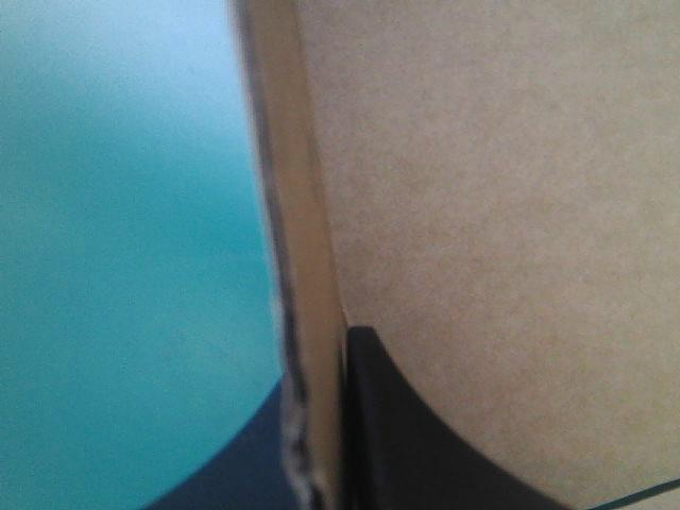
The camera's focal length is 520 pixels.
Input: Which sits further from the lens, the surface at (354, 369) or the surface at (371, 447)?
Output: surface at (354, 369)
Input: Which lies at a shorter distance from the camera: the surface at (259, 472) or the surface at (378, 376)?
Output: surface at (259, 472)
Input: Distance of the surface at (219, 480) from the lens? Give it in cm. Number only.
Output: 6.4
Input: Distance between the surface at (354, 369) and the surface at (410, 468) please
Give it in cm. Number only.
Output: 3.1
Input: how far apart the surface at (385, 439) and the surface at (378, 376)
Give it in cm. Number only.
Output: 1.9
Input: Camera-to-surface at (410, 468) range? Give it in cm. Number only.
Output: 6.7
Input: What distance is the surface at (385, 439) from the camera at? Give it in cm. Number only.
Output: 7.4
